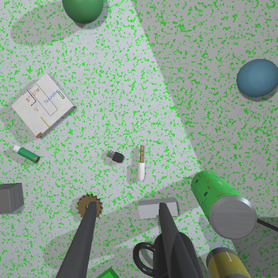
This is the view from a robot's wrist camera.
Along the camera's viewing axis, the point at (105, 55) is 16 in out.
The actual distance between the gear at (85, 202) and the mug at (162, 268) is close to 7 in.
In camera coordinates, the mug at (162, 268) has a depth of 13 in.
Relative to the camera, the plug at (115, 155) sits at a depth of 16 in.
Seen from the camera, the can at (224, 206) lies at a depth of 11 in.
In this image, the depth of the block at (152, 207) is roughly 15 in.
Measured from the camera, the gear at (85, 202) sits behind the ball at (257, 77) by 3 in.
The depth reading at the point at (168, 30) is 15 in.
